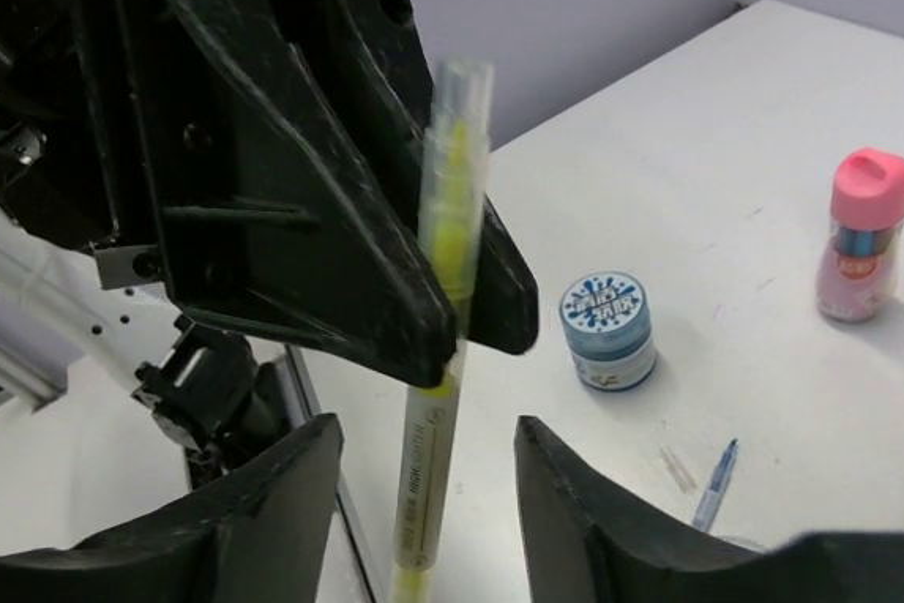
The thin pen at pixel x=713, y=485 is positioned to the gripper's right.
The bottle at pixel x=860, y=237 is positioned to the gripper's right.
The tub at pixel x=611, y=332 is positioned to the gripper's right.
The remaining forward travel before the fingers are even with the bottle at pixel x=860, y=237 is 226 mm.
Measured along the approach axis, the fingertips are short of the tub at pixel x=611, y=332 by 209 mm.
